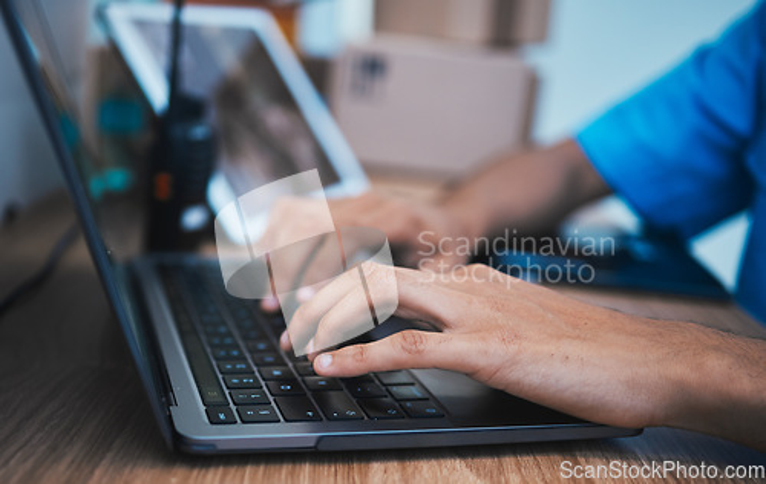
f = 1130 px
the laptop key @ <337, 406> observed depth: 502 mm
